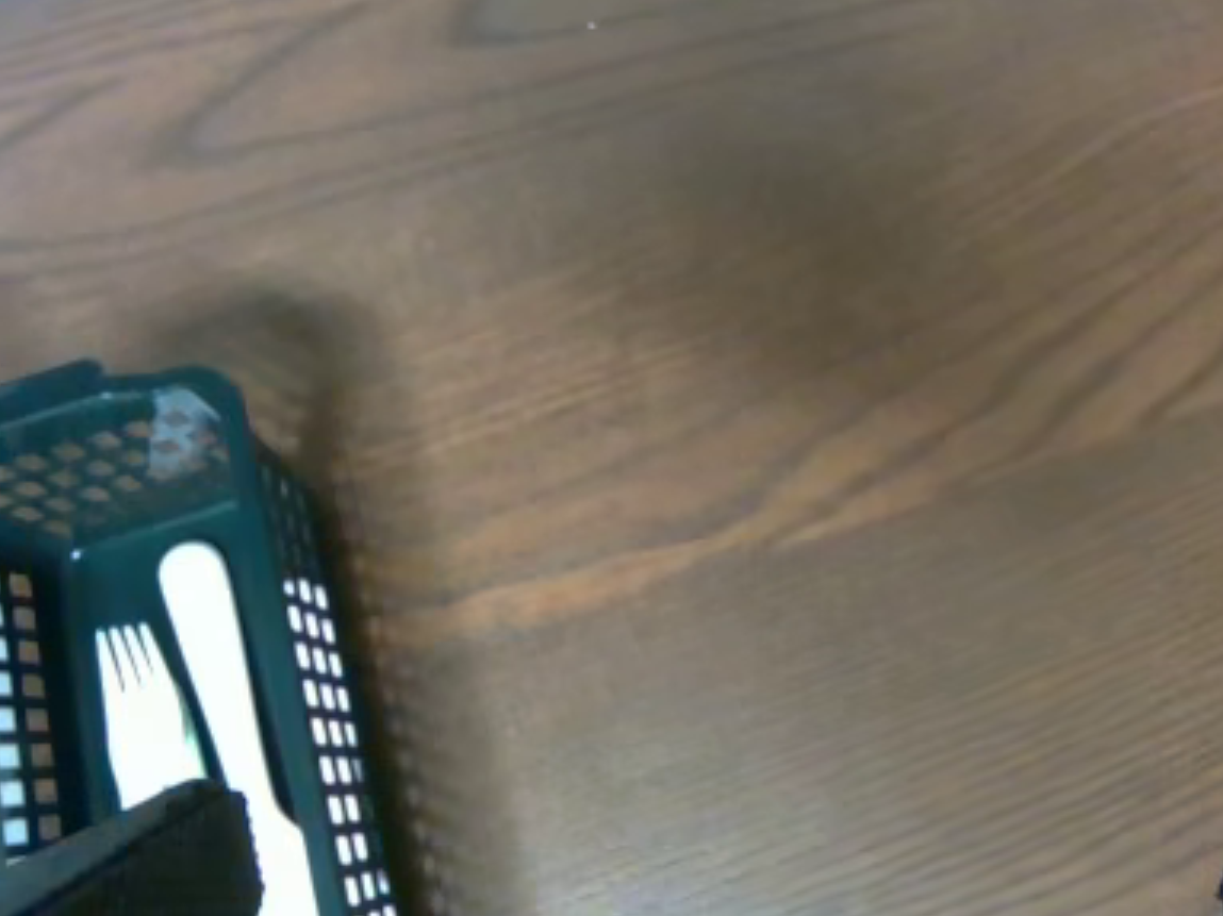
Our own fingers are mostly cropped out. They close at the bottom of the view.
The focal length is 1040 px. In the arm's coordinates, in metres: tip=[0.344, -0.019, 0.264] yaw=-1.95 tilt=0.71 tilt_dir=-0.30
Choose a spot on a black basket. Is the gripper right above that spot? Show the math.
Black basket: pixel (7, 528)
Where the gripper would land: (784, 812)
Gap right in the picture ≈ -0.267 m
Gap up in the picture ≈ 0.091 m
Picture right, in the arm's axes = (cos(yaw), sin(yaw)) = (cos(-1.95), sin(-1.95)) = (-0.370, -0.929)
Picture up, in the arm's axes = (-sin(yaw), cos(yaw)) = (0.929, -0.370)
Move = gap right × picture right + gap up × picture up = -0.267 × (-0.370, -0.929) + 0.091 × (0.929, -0.370) = (0.183, 0.214) m
Goal = tip + move = (0.344, -0.019) + (0.183, 0.214) = (0.527, 0.195) m
Distance to move = √(0.183² + 0.214²) = 0.282 m
Lined up (within 0.02 m)? 0.282 ≥ 0.02, so no
